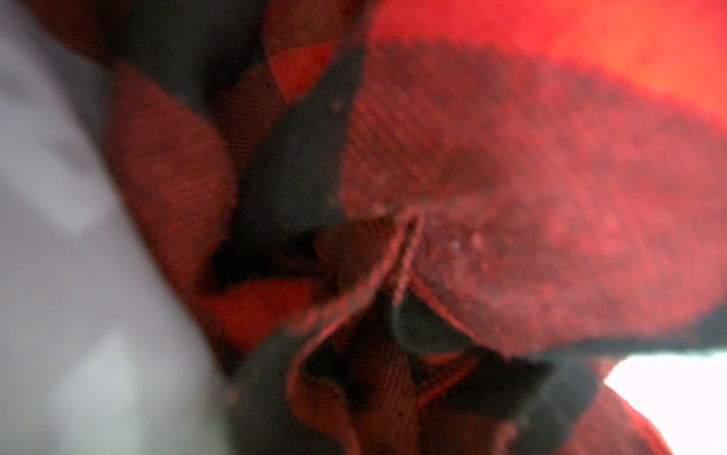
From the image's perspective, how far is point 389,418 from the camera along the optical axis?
2.45 inches

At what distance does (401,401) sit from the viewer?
5.7 cm
